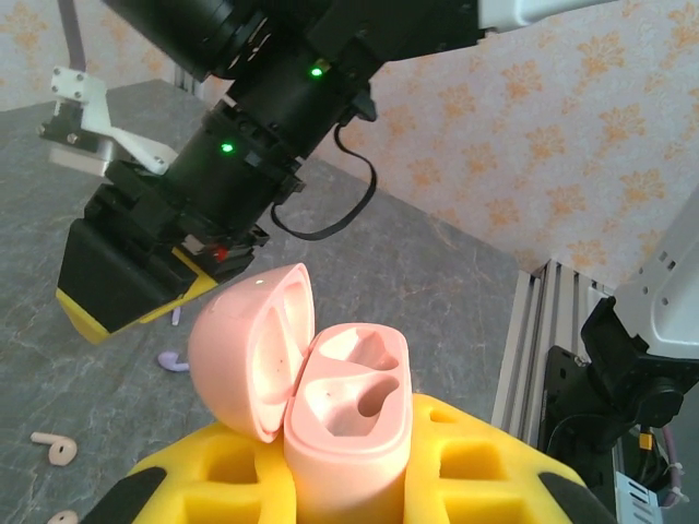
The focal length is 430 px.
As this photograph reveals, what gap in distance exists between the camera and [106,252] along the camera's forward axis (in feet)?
0.69

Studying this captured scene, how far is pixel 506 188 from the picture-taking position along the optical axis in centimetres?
66.9

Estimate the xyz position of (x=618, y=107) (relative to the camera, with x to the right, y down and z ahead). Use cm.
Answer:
(36.0, -20.4, 55.8)

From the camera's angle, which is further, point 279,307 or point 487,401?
point 487,401

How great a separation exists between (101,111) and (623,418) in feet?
1.50

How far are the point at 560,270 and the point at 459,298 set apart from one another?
240 millimetres

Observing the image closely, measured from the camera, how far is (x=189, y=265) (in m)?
0.23

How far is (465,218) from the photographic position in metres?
0.72

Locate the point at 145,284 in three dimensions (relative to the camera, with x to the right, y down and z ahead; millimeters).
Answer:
(-97, 10, 209)

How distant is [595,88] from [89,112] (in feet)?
1.94

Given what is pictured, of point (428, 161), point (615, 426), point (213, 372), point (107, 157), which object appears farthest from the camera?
point (428, 161)

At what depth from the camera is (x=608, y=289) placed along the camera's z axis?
0.67 meters

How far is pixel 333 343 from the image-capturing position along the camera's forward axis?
94 mm

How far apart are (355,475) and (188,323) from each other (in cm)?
36.7

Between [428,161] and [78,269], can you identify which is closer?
[78,269]

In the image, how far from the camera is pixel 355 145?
750 mm

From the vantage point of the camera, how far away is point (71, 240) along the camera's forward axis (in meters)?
0.21

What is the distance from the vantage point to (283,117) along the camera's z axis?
0.712ft

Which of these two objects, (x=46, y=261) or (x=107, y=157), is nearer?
(x=107, y=157)

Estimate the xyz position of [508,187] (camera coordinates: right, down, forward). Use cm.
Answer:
(25.6, -11.8, 66.8)

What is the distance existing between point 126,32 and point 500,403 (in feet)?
2.47

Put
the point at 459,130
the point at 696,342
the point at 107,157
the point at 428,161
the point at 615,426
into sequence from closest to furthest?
the point at 107,157 < the point at 696,342 < the point at 615,426 < the point at 459,130 < the point at 428,161

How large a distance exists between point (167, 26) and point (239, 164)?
0.224ft
